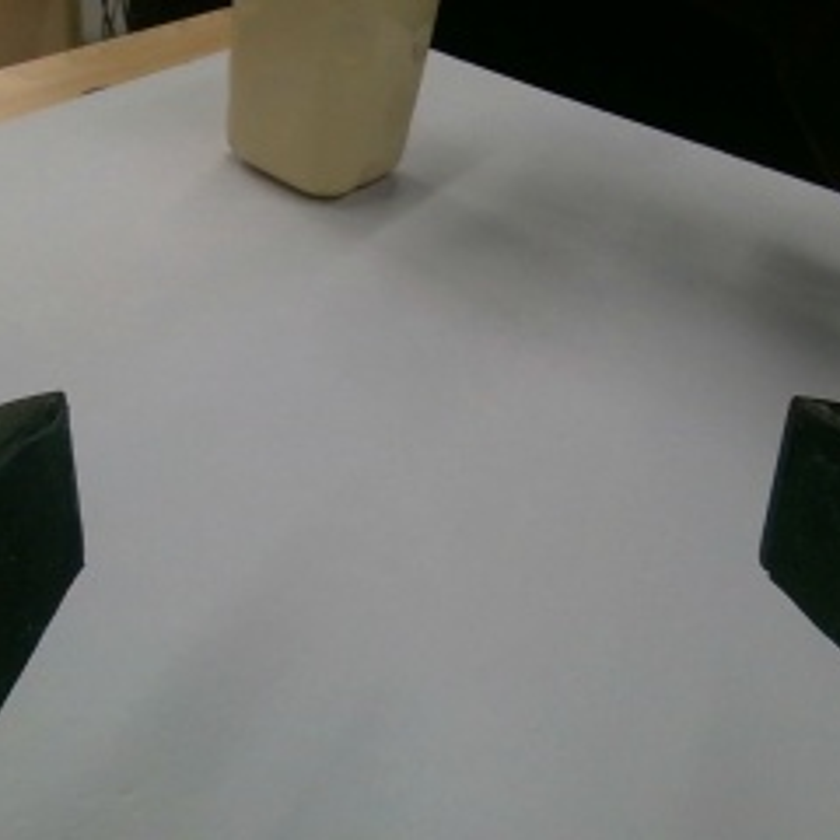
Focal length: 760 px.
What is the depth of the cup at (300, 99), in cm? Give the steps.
Actual size ≈ 9.8 cm
Edge pixels: (229, 99), (414, 99)
Size in pixels = 414 - 229 = 185 px
Distance = focal length · actual size / size in pixels = 760 · 9.8 / 185 = 40.3 cm
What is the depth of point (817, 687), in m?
0.237
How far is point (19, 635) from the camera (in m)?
0.083
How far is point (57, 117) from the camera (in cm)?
43.3
